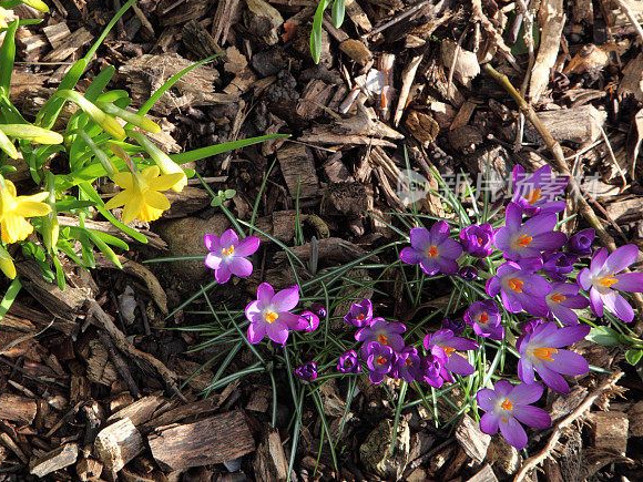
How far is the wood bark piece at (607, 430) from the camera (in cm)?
111.2
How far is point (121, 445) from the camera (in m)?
1.083
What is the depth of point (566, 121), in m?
1.168
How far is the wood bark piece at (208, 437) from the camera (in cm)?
108.8
